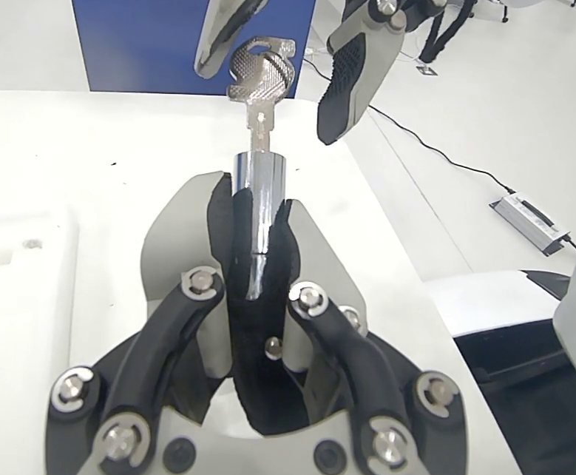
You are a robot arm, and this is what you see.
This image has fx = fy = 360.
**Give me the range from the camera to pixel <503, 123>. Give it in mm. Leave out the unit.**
2134

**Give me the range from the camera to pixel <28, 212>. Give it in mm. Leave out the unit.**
337

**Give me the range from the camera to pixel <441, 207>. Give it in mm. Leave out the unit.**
1523

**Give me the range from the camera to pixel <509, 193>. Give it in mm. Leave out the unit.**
1662

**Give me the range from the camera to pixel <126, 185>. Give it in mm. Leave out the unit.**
428

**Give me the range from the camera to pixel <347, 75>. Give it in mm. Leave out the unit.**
150

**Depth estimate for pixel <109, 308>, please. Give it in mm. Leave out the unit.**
324

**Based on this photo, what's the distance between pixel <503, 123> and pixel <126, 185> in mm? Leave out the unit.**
2351

